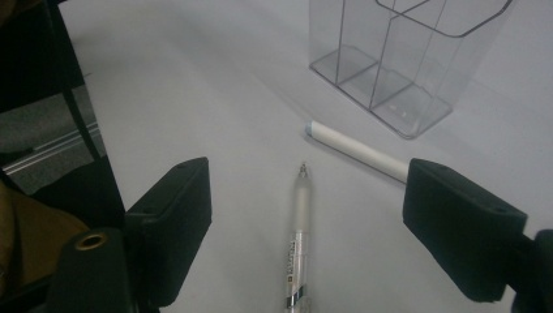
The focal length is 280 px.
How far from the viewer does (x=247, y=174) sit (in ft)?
0.70

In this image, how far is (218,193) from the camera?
204 mm

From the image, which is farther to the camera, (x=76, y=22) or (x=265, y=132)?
(x=76, y=22)

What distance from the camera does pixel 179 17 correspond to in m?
0.36

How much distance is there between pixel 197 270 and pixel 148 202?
12.2cm

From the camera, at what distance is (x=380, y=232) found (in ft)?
0.59

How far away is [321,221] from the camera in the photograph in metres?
0.19

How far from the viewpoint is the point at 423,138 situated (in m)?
0.22

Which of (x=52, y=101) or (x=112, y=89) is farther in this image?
(x=52, y=101)

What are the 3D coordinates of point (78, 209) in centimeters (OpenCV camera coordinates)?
(-21.8, 5.9, 31.0)

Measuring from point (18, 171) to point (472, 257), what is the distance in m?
1.47

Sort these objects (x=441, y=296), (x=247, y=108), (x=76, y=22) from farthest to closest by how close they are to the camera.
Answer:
(x=76, y=22) → (x=247, y=108) → (x=441, y=296)

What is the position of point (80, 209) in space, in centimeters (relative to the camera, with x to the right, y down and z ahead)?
(-21.6, 5.9, 31.1)

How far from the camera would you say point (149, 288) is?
0.209ft

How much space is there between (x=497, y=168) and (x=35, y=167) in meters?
1.43

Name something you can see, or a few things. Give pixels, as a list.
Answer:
- clear pen (298,254)

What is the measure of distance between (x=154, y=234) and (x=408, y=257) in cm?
15.7

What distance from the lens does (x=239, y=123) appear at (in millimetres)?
244
